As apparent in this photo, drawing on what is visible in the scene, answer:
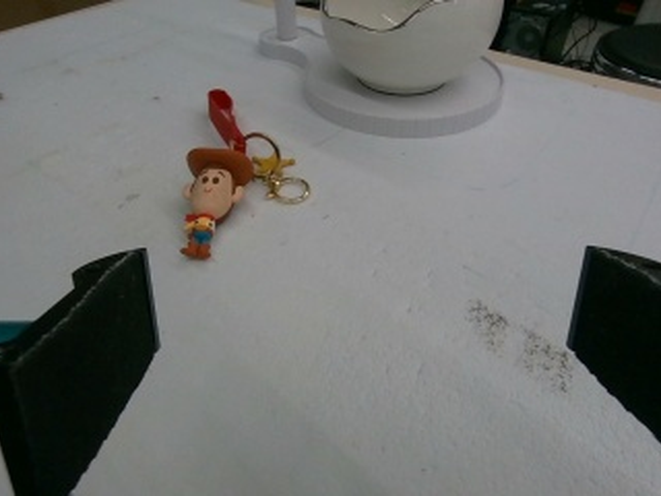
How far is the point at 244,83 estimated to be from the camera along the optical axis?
1.318 feet

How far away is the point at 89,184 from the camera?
0.957 feet

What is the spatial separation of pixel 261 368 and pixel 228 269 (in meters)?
0.063

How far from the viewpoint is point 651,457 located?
165 millimetres

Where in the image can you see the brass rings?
(279, 176)

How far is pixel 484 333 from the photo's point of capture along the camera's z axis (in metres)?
0.203

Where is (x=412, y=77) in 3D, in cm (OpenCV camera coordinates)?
(5.8, -12.2, 32.4)

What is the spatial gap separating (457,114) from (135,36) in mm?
392

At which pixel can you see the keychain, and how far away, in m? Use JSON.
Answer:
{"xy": [222, 172], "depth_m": 0.260}

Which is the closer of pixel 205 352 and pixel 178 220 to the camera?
pixel 205 352

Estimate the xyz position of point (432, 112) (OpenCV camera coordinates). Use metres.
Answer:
(0.074, -0.098, 0.329)

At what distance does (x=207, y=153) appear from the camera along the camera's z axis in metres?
0.261

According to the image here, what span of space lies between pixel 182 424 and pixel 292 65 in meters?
0.356

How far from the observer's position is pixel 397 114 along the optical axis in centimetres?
32.8

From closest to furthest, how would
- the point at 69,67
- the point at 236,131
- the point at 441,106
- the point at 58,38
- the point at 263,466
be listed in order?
1. the point at 263,466
2. the point at 236,131
3. the point at 441,106
4. the point at 69,67
5. the point at 58,38

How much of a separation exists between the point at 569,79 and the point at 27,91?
489 millimetres

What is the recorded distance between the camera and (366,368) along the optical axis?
0.627 ft

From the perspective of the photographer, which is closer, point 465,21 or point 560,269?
point 560,269

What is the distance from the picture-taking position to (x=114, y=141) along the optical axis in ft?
1.091
